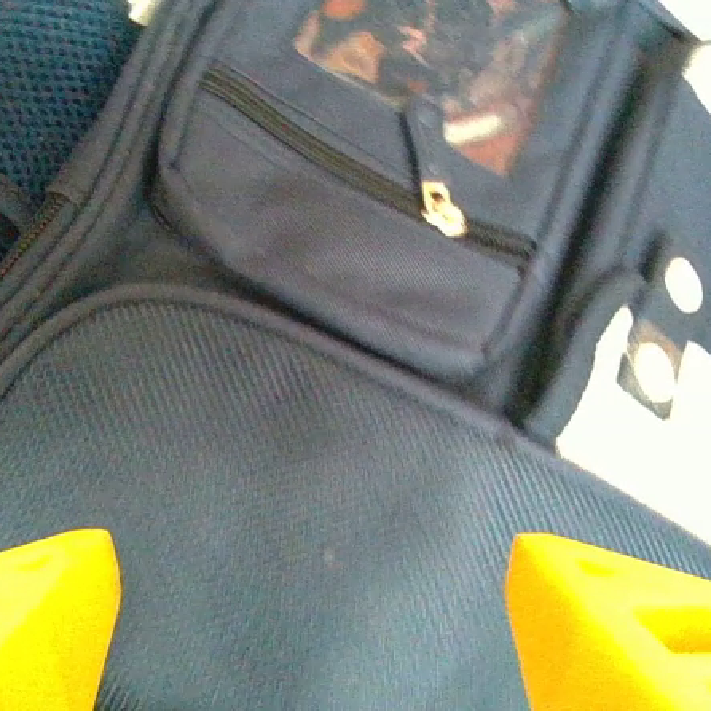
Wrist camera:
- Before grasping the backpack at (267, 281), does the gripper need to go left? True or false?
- true
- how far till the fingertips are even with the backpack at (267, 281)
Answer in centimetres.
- 7.7 centimetres
